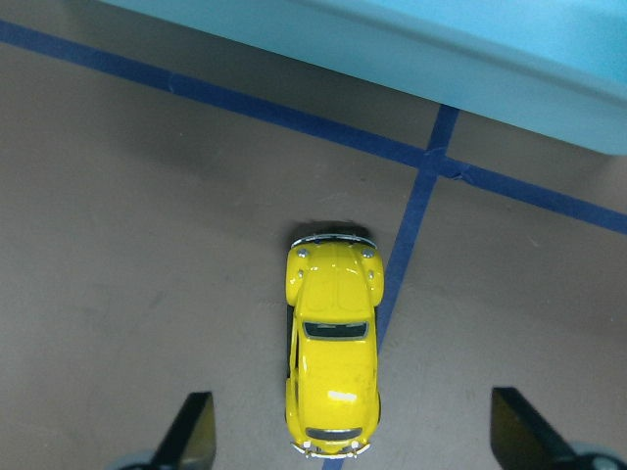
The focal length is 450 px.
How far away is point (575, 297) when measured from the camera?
241 mm

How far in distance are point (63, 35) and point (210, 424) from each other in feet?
0.647

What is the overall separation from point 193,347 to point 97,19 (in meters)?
0.171

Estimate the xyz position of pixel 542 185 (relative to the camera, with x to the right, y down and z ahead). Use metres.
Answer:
(0.115, -0.024, 0.234)

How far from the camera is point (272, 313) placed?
0.238 metres

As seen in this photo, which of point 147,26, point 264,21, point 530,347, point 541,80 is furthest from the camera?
point 530,347

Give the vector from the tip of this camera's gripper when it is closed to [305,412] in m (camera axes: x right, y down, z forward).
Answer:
(-0.017, 0.024, 0.051)

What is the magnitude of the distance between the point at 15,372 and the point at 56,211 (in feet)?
0.291

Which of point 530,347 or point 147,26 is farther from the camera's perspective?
point 530,347

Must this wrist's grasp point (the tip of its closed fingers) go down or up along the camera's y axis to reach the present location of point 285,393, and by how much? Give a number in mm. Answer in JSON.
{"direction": "down", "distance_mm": 26}

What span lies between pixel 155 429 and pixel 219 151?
15.1 centimetres

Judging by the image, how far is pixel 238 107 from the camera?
22.6 centimetres

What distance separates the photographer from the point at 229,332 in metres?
0.238

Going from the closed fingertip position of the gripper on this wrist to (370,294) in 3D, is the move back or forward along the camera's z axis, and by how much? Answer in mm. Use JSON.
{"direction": "forward", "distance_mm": 56}

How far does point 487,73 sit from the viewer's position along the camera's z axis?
0.164m

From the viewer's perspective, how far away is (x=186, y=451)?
114 mm

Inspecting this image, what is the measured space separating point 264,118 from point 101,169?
0.085 metres

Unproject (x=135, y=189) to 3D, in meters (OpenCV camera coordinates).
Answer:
(-0.093, -0.021, 0.228)

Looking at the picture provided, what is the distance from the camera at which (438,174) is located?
9.14 inches

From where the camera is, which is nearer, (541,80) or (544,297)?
(541,80)

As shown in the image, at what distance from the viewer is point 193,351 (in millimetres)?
238

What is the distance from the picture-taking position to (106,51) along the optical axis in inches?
8.70

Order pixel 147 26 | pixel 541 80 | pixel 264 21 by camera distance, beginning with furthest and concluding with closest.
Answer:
pixel 147 26, pixel 264 21, pixel 541 80

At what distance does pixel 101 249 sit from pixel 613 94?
0.230 meters

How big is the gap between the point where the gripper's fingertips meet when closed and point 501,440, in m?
0.050

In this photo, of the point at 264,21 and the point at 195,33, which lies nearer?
the point at 264,21

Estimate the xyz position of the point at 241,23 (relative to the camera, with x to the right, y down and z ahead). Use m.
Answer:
(-0.033, -0.089, 0.192)
